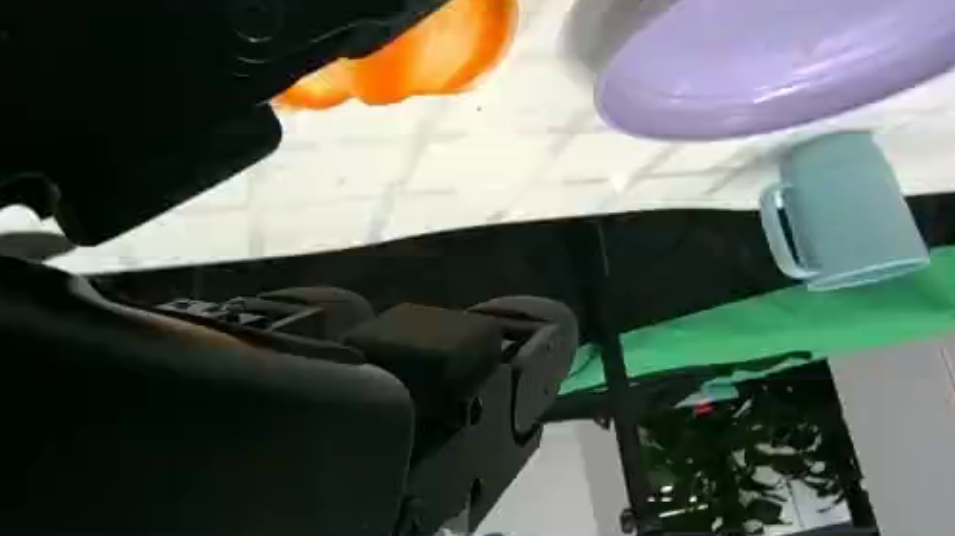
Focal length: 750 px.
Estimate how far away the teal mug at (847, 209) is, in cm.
48.2
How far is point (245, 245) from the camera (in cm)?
56.1
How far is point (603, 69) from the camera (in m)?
0.307
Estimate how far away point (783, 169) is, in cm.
53.3
